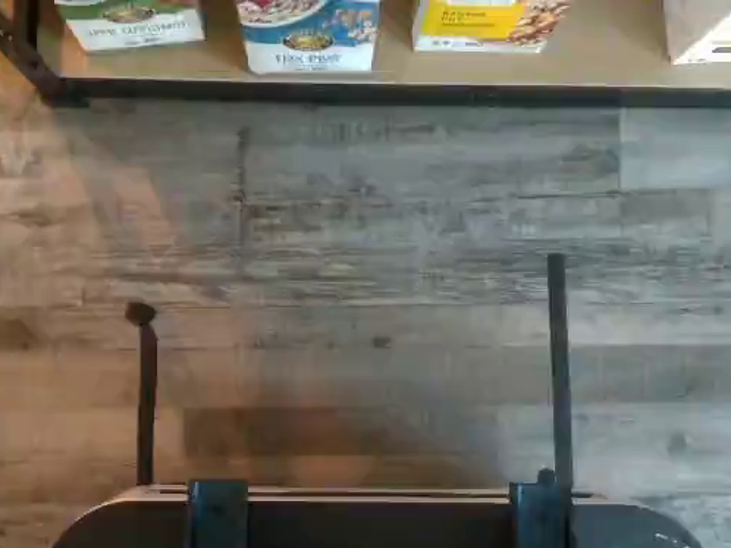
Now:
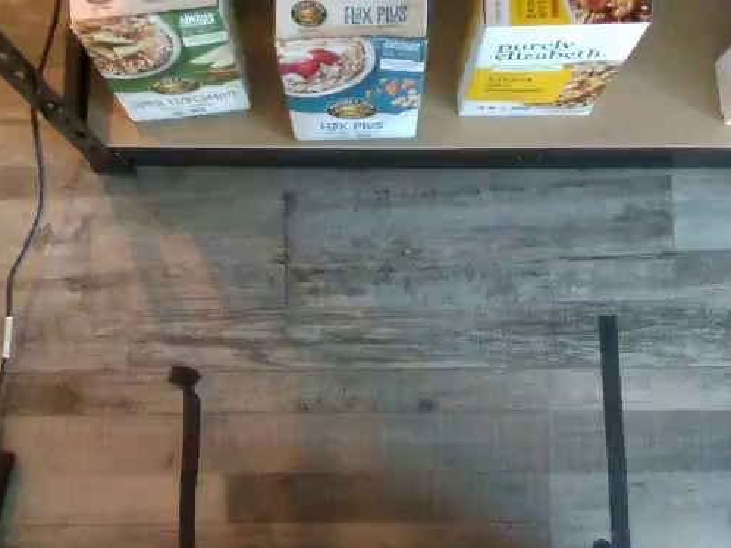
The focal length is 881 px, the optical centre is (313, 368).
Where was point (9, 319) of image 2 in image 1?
out of view
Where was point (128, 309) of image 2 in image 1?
[82, 244]
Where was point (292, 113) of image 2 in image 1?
[247, 44]
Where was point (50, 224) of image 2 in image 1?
[1, 156]
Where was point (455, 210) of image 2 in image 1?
[410, 148]
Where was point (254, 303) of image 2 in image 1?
[210, 239]
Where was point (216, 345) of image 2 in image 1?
[172, 282]
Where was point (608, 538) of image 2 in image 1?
[553, 466]
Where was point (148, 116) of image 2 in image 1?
[101, 45]
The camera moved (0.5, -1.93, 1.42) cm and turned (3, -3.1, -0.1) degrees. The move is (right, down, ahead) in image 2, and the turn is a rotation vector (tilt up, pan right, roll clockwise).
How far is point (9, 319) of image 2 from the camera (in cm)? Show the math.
Same point in image 1: out of view, so can't triangulate
Estimated depth ~ 101.2 cm
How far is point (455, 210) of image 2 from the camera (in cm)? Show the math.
Same point in image 1: (410, 148)
Lens distortion: small
Corrected for the turn = (410, 148) rotated by (-3, 3.1, 0.1) degrees = (458, 195)
Parallax in y = 195 - 210 = -15 px
Pixels from centre = 195 - 368 = -173 px
Depth = (focal length * move down - pixels from centre * move ahead) / parallax = (881 * (-1.93) - (-173) * 1.42) / (-15) = (-1700.33 - (-245.66)) / (-15) = -1454.67 / (-15) = 97.0 cm
